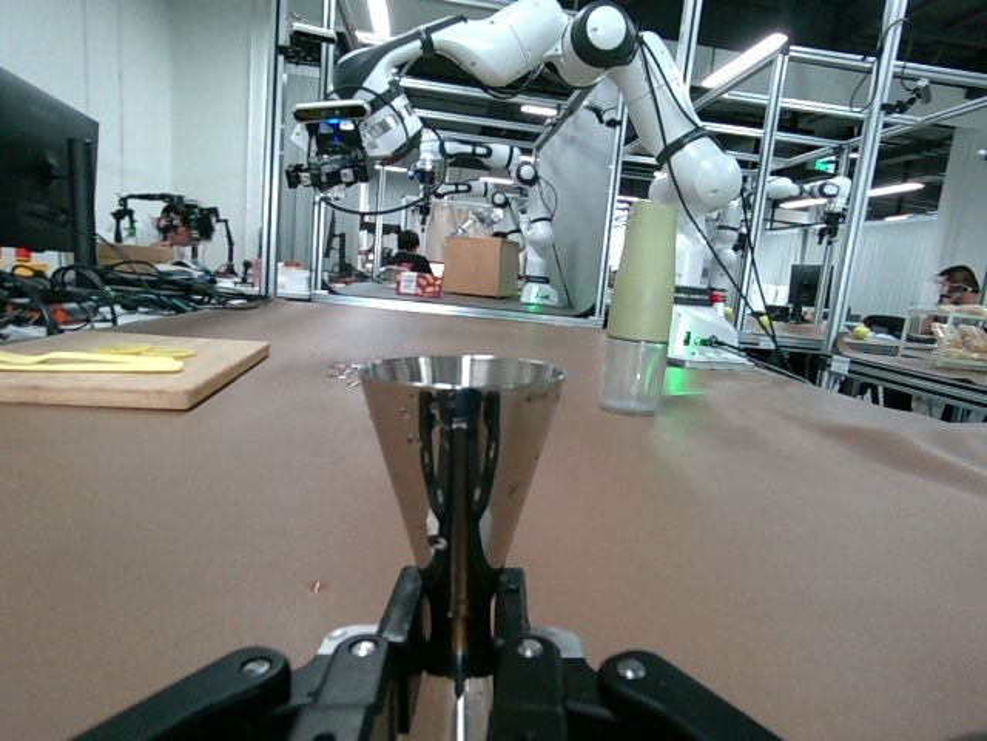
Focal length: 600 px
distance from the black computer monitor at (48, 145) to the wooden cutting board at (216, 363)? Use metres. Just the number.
0.956

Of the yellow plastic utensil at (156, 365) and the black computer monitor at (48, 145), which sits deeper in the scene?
black computer monitor

